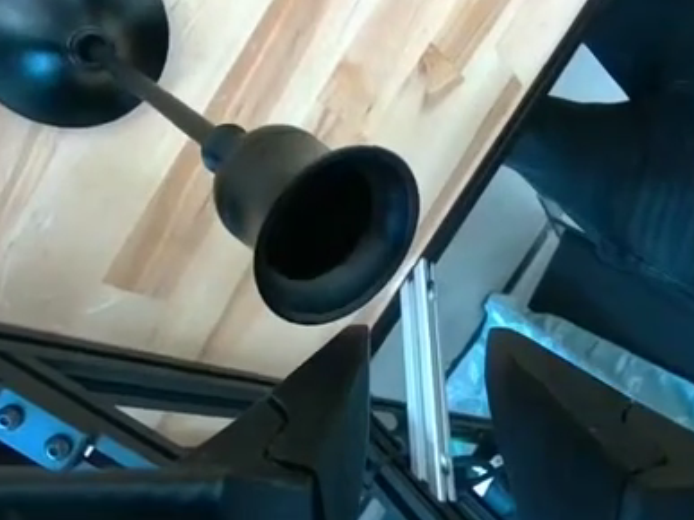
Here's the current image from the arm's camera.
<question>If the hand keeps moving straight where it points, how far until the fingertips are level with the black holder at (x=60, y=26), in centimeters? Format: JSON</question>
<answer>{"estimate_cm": 10.9}</answer>
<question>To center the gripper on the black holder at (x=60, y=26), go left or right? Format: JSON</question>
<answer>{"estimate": "left"}</answer>
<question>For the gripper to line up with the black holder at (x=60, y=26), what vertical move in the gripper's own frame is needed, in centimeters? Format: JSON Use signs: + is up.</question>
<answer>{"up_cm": 6.0}</answer>
